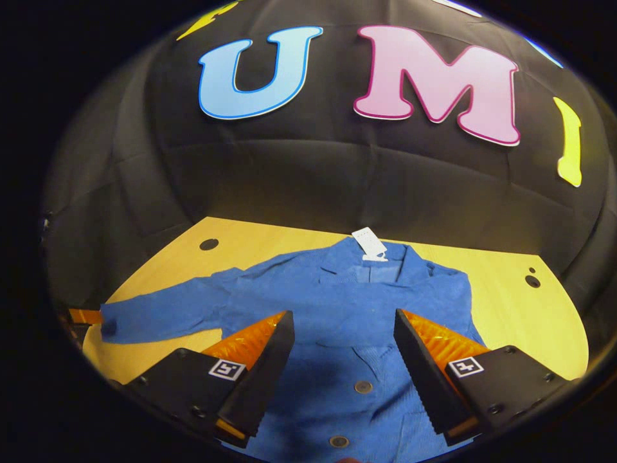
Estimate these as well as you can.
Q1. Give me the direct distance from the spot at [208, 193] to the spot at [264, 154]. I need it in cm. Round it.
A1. 23

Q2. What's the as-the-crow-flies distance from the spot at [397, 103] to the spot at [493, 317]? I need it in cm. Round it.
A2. 48

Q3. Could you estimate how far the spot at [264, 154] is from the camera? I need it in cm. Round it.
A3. 42

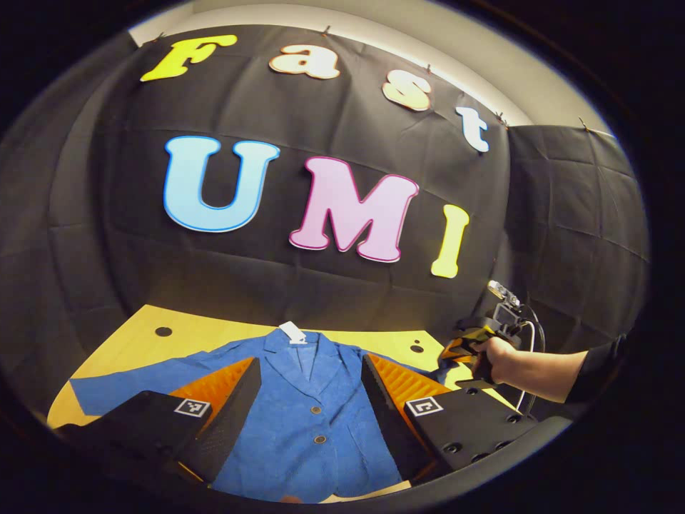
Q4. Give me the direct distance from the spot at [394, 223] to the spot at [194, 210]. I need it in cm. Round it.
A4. 63

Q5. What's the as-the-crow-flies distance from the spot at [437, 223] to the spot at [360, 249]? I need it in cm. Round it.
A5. 33

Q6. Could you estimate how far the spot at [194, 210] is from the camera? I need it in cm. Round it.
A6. 55

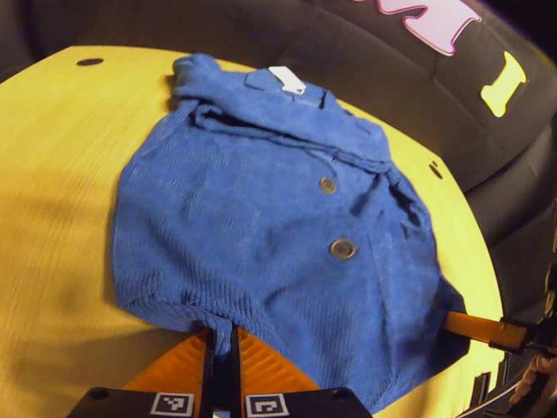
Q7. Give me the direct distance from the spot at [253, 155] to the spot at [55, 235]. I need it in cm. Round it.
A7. 24

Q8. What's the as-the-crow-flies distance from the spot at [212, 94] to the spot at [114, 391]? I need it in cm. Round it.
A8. 36

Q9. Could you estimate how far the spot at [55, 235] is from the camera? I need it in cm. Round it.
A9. 16

